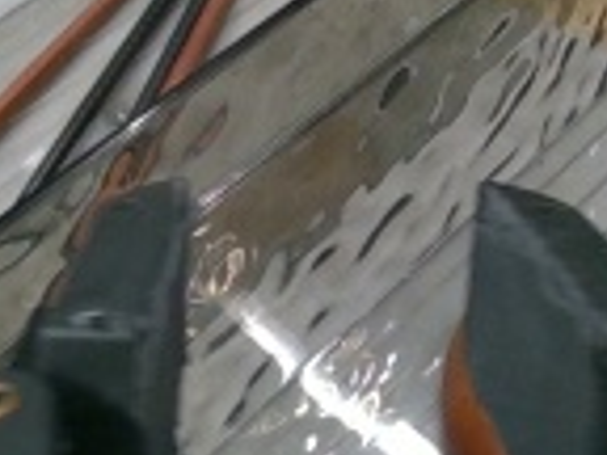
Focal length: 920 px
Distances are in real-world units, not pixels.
The point at (322,35) to the point at (212,157), how far? No need to be exact. -> 35 mm.
I'd like the distance from the camera to the point at (330,179). No need to be exact. -> 183 mm.
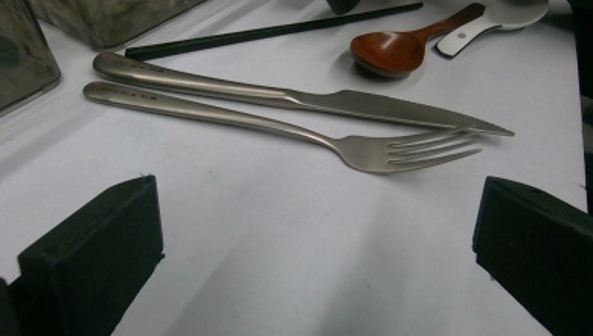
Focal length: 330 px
The point at (441,185) to the point at (185,185), how far? No need to be exact. -> 122 mm.
I'd like the distance from the camera to the point at (441,185). No need to be exact. -> 165 mm.
